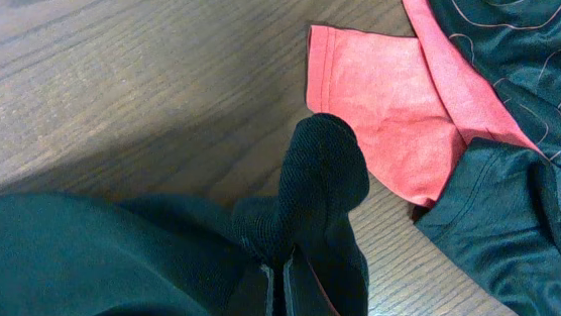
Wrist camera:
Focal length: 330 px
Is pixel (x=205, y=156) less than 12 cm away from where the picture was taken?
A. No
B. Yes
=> A
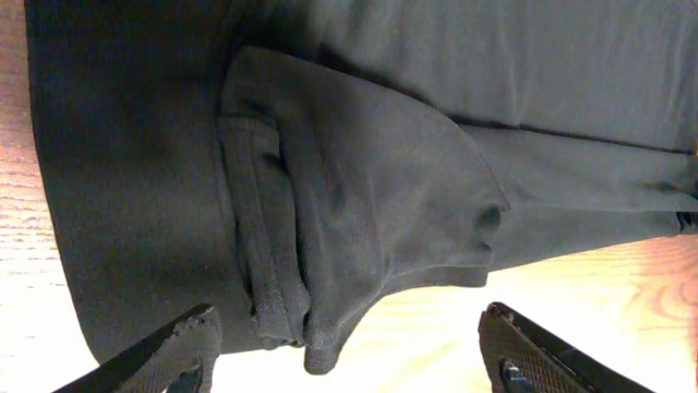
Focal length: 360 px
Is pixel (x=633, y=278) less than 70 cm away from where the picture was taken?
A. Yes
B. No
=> A
